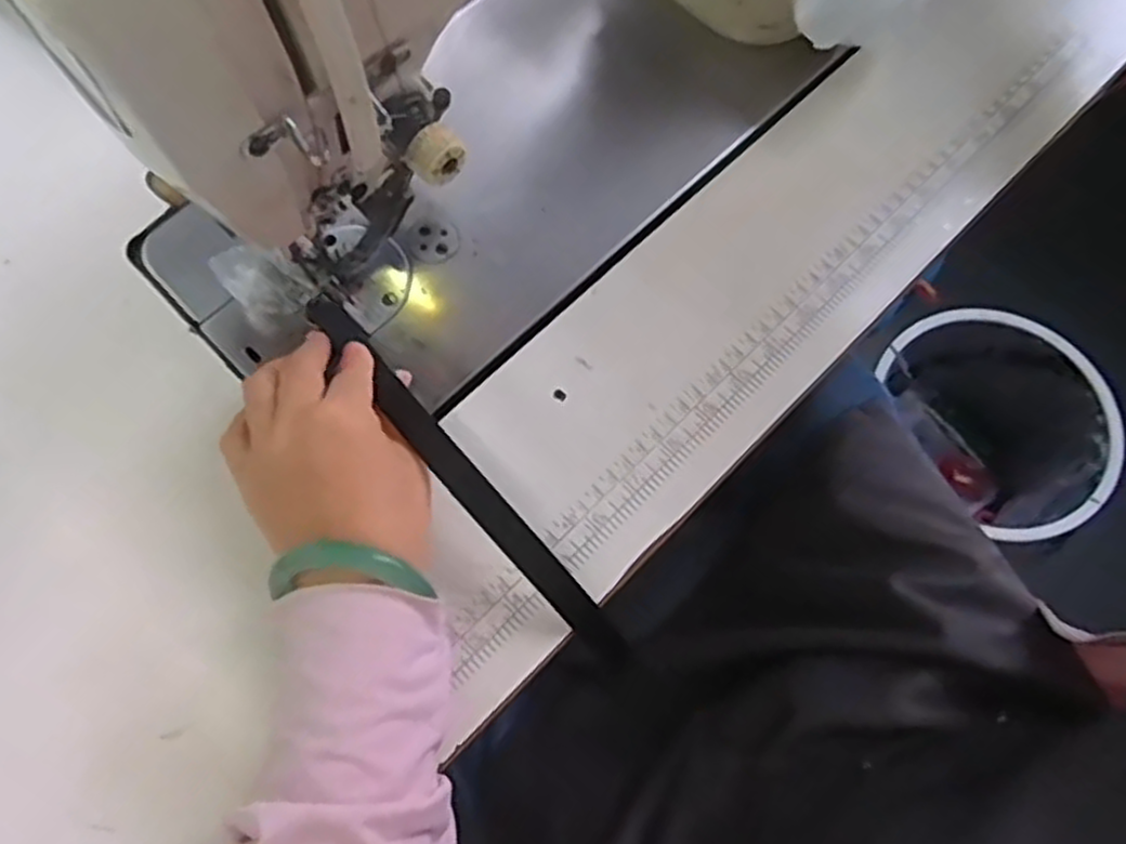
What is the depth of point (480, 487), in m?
0.340
